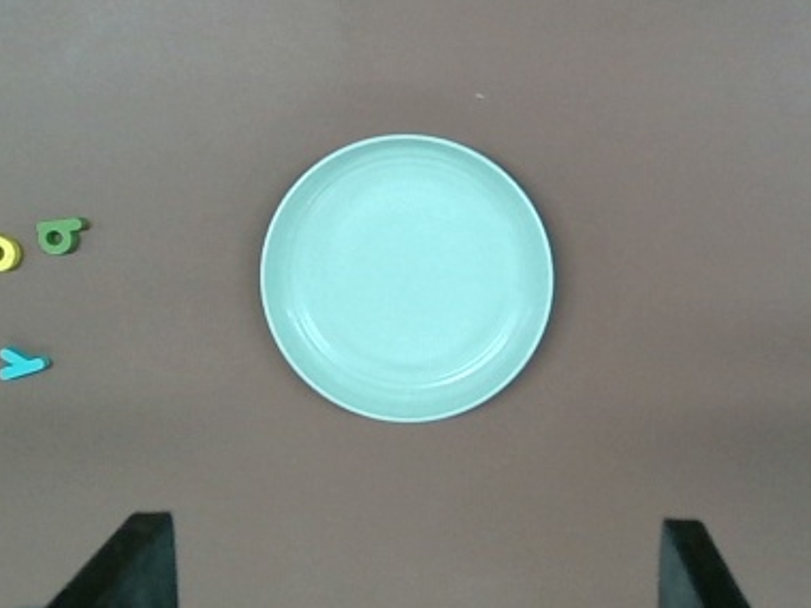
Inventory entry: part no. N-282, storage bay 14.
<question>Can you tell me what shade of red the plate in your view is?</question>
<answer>The plate isn't red; it's a pale mint green.</answer>
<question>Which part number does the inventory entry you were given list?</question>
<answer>The entry lists part number N-282.</answer>
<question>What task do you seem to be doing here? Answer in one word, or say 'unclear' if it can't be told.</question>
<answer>Unclear</answer>
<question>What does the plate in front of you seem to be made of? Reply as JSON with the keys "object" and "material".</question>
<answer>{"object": "plate", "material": "glazed ceramic"}</answer>
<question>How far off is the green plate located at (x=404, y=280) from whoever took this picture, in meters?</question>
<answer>0.581</answer>
